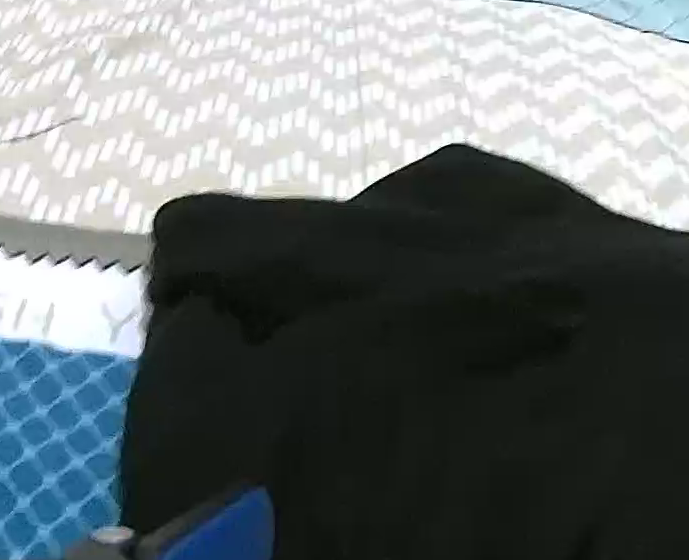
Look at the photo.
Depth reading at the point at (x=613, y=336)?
22.5 centimetres
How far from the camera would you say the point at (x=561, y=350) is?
21.9 centimetres
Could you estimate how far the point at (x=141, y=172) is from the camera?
30.2 centimetres
